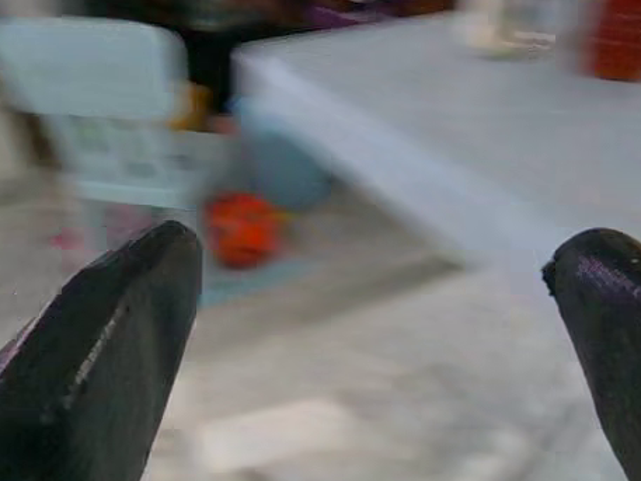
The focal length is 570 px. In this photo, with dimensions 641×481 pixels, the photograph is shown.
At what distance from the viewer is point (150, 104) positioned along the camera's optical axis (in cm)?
104.7

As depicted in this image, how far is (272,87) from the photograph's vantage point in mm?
469

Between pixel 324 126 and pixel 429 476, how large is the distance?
0.765 meters

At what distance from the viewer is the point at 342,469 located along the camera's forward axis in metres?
0.985

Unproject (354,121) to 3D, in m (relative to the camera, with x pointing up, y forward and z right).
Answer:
(0.079, 0.375, 0.023)

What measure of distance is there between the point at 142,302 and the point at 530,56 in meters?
0.440

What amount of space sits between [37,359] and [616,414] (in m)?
0.078

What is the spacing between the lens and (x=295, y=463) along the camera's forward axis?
0.996 m

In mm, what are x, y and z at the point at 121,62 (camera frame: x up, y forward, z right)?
(316, 999, -353)

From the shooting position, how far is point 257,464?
0.996 meters

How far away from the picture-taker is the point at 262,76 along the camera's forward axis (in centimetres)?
47.6

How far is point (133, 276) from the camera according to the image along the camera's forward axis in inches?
2.97

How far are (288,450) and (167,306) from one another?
1.000 m

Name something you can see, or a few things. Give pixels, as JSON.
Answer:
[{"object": "grey table", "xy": [471, 114]}]

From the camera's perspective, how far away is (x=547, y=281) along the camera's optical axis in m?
0.106
